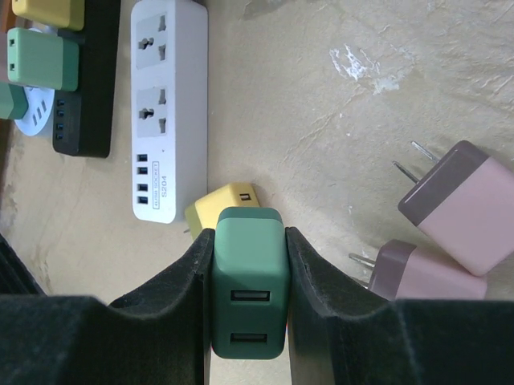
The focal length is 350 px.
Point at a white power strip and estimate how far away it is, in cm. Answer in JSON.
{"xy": [169, 22], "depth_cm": 23.1}
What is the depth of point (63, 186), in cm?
38.7
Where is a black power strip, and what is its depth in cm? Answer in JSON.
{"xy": [82, 114], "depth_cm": 30.3}
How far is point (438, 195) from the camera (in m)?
0.148
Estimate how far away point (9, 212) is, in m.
0.479
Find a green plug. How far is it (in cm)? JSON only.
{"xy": [250, 270], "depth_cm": 10.6}
